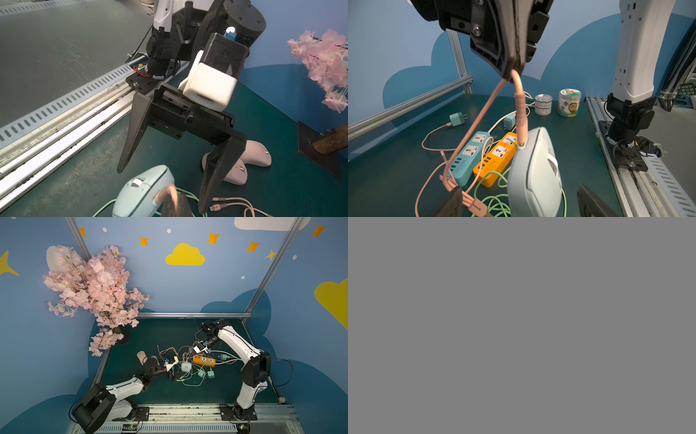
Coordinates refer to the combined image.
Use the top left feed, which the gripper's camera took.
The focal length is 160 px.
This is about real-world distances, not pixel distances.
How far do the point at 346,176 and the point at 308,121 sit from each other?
19.3 centimetres

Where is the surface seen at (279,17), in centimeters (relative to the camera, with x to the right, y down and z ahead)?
(33.4, -26.8, 53.1)

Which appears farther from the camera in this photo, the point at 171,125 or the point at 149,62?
the point at 149,62

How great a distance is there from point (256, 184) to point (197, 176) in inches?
6.35

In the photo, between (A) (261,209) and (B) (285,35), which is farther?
(B) (285,35)

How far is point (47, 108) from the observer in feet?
1.207

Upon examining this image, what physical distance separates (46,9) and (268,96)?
2.831ft

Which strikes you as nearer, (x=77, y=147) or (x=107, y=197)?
(x=107, y=197)

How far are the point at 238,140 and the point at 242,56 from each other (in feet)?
0.278

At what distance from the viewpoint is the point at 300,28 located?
512 millimetres

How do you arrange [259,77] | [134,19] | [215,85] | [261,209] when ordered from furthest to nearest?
[134,19] > [259,77] > [261,209] > [215,85]

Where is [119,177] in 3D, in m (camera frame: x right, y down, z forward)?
(-0.111, 0.132, 0.331)

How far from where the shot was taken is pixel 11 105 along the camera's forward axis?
0.347 meters

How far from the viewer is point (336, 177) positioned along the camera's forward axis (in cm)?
52.3

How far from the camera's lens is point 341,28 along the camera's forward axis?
46.0 cm

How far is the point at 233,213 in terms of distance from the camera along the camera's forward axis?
0.358 meters

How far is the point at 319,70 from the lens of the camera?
0.402 meters

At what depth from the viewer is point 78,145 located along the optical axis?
0.343 meters

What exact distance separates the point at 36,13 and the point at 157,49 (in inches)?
17.80

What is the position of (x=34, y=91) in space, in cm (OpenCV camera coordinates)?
(-32.9, -3.7, 38.1)

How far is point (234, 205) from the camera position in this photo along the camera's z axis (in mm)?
370

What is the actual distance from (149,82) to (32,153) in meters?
0.318

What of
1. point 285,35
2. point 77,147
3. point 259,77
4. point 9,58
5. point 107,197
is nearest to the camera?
point 107,197
